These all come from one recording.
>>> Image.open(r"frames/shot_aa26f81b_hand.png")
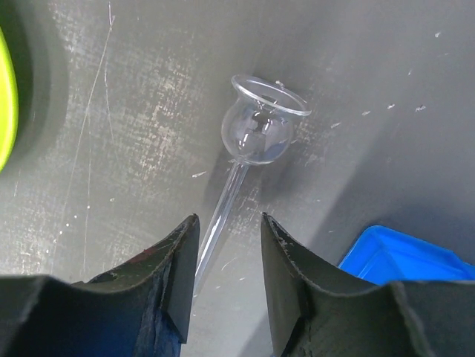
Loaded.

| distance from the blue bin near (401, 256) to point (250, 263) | 8.4 centimeters |
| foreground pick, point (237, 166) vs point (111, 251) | point (237, 166) |
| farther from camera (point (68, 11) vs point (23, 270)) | point (23, 270) |
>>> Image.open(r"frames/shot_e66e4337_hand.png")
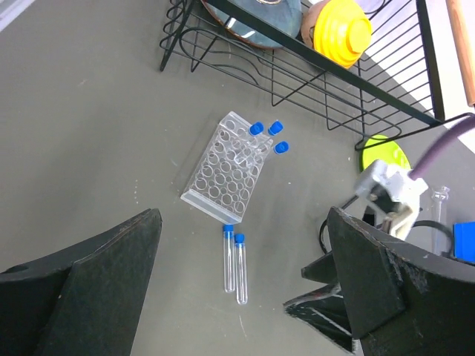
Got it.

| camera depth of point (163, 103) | 38.6 centimeters |
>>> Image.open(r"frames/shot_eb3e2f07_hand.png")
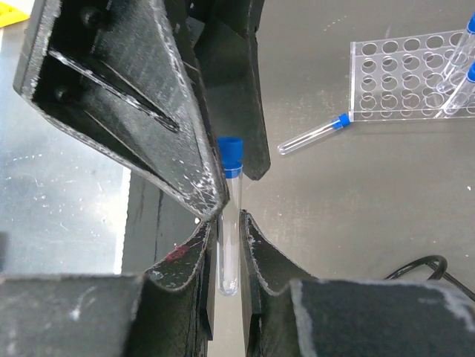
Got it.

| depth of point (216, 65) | 15.5 centimeters |
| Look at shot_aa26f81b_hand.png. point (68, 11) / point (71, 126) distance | 5.1 centimeters |
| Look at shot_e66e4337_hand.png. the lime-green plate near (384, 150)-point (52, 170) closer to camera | point (52, 170) |
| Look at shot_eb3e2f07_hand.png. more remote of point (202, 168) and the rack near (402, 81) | the rack near (402, 81) |
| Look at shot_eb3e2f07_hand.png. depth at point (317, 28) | 34.6 centimeters |
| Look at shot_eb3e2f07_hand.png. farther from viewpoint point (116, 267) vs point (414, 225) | point (116, 267) |
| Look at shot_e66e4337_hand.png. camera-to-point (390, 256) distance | 8.4 centimeters |
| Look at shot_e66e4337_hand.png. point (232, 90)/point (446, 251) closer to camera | point (232, 90) |
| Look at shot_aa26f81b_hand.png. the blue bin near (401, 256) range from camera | 14.3 centimeters |
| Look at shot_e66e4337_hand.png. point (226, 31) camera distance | 44.5 centimeters |
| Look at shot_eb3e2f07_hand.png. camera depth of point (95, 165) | 43.7 centimeters |
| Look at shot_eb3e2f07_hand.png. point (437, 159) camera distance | 28.3 centimeters |
